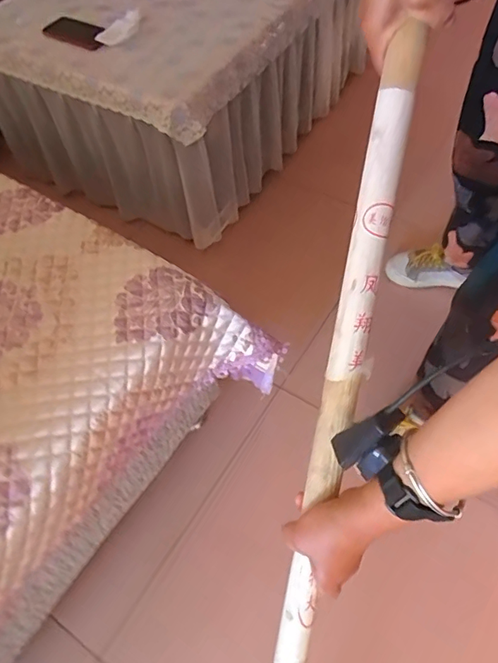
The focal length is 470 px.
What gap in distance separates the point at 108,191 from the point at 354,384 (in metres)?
1.063

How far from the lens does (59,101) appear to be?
3.524 feet

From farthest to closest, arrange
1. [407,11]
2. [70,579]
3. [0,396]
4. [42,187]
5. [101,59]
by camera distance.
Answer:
[42,187], [101,59], [70,579], [0,396], [407,11]

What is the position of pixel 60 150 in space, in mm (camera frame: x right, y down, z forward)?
(-516, -495, 1298)

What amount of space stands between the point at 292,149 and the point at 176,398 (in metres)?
0.955

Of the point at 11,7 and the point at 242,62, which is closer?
the point at 242,62

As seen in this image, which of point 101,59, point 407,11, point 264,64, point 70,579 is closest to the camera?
point 407,11

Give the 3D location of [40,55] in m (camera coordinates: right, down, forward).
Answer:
(-0.452, -0.600, 1.030)

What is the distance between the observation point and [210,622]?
0.845 meters

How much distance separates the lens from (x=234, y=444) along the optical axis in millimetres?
996

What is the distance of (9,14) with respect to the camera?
1.135m

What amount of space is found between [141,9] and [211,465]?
101.8 cm

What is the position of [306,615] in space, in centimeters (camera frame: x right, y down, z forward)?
(5.8, 28.3, 47.3)

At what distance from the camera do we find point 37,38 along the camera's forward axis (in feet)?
3.467

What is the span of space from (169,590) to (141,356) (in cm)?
49.3

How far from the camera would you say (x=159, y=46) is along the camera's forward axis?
101.5cm

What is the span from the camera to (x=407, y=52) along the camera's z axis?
0.418 m

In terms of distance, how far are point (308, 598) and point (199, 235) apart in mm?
924

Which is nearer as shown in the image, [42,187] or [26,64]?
[26,64]

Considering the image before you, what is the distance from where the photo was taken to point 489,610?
2.748 feet

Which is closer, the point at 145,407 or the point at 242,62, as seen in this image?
the point at 145,407

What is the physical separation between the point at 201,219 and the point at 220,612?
852 millimetres

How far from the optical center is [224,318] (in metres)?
0.713
